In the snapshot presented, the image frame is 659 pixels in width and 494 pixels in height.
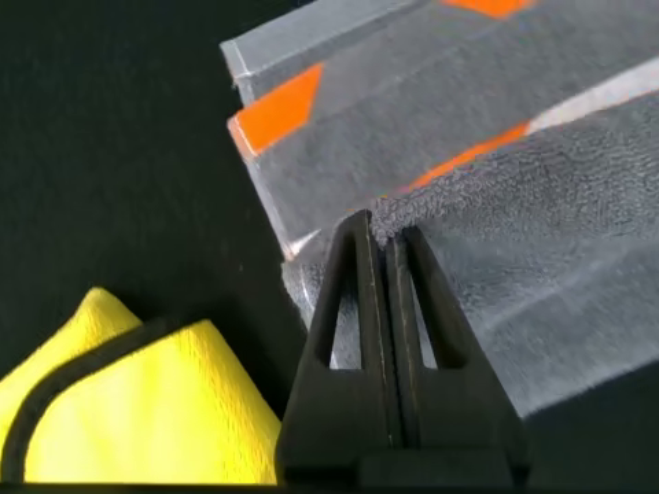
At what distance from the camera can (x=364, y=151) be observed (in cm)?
18.9

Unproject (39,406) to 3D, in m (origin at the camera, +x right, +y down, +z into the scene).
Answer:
(-0.112, 0.062, 0.172)

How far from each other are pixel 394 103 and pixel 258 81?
0.067m

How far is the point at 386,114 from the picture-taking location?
19.0cm

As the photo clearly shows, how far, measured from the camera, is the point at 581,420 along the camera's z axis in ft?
0.677

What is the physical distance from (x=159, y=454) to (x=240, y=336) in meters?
0.062

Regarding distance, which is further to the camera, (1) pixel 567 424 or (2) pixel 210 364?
(1) pixel 567 424

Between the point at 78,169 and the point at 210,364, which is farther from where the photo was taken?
the point at 78,169

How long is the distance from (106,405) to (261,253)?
0.296 feet

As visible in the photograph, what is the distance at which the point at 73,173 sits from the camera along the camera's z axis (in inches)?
8.76

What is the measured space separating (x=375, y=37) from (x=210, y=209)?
112 mm

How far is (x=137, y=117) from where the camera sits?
0.220 meters

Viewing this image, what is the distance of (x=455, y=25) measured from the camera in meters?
0.195

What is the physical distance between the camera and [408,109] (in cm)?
19.0

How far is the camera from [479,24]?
19.3cm

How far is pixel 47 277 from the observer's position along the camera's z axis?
0.224m

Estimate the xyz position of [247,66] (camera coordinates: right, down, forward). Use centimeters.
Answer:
(-3.9, -8.6, 21.1)

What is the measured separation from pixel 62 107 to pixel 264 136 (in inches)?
4.27

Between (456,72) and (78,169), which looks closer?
(456,72)

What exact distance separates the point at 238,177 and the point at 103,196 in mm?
69

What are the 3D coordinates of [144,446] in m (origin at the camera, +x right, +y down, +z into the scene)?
(-0.071, 0.077, 0.172)
